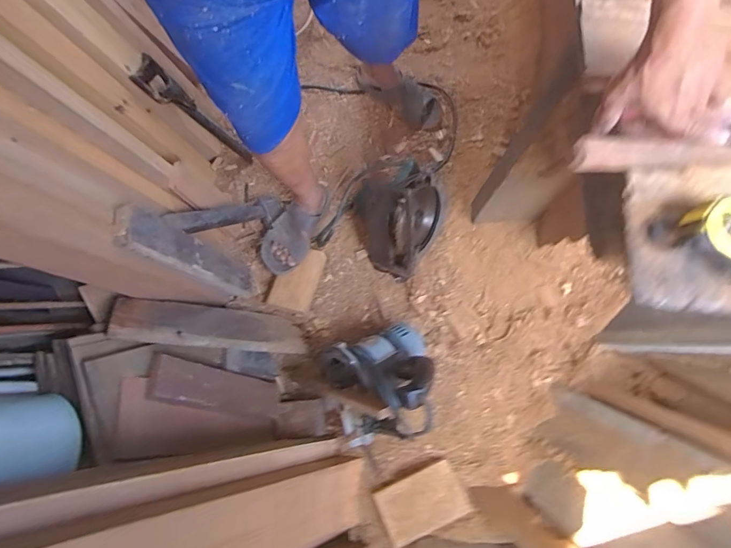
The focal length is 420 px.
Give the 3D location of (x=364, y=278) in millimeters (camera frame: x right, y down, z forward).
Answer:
(-3, 11, 1042)

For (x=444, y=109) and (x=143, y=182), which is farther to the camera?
(x=444, y=109)

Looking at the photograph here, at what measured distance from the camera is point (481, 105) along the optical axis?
1191 millimetres

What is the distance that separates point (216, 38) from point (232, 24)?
0.027m

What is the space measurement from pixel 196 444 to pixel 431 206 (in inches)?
27.31

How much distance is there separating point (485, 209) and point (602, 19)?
1.590 feet

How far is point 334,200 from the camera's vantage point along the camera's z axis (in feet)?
3.676

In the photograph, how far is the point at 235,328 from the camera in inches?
34.85

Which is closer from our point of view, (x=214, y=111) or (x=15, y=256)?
(x=15, y=256)

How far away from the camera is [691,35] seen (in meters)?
0.390

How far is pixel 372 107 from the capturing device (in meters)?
1.215

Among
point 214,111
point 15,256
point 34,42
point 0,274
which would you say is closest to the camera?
point 15,256

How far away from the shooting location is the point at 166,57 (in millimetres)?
1009

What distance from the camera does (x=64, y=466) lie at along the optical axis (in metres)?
0.799

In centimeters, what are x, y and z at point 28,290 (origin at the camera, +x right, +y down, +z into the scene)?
(-70.3, 3.4, 86.5)

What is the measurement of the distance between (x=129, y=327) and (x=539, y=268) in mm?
873

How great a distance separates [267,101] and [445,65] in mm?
825

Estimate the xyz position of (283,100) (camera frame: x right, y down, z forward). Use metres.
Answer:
(-0.128, -0.271, 0.656)

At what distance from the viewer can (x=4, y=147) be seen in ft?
1.966

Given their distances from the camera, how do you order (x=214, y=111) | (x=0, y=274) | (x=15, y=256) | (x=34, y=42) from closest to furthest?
(x=15, y=256) < (x=34, y=42) < (x=0, y=274) < (x=214, y=111)

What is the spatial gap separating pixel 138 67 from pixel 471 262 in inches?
34.47

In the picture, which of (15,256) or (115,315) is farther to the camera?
(115,315)

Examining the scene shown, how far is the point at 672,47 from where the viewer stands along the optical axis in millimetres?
397
